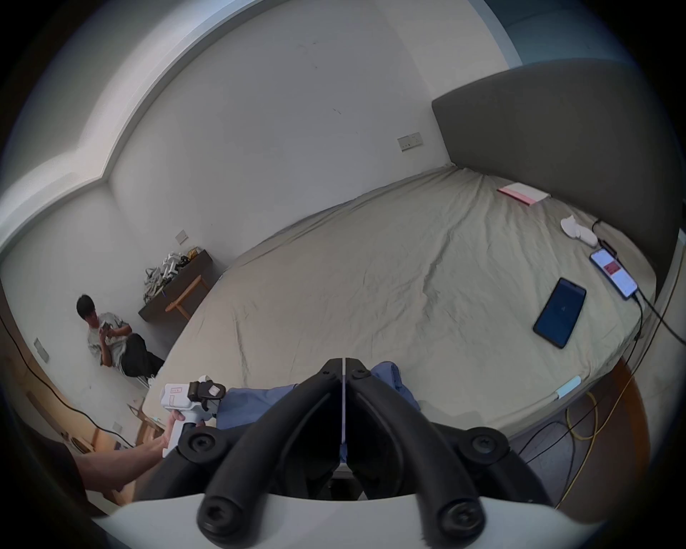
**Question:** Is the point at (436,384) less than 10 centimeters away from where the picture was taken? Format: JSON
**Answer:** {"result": false}

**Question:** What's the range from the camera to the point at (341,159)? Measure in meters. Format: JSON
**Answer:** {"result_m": 1.274}

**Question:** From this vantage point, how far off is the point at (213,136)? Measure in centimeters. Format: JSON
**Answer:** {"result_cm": 111.5}

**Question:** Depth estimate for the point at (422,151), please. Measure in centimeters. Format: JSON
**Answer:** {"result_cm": 121.0}

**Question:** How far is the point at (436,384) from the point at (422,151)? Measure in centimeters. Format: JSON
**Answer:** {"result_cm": 147.4}

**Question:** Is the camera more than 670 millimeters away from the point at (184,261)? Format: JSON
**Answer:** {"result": true}

